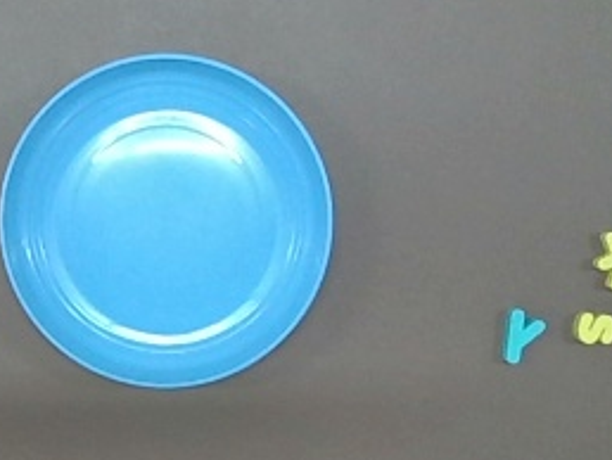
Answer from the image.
pixel x=551, y=219 depth (from camera) ... 60.3 cm
pixel x=183, y=371 depth value ... 55.2 cm
distance camera to pixel x=549, y=314 ... 60.6 cm
d(pixel x=549, y=314, pixel x=226, y=145) ... 23.0 cm
pixel x=226, y=145 z distance from camera ... 55.9 cm
depth of pixel x=202, y=335 ... 56.1 cm
pixel x=451, y=148 depth (from camera) ... 59.0 cm
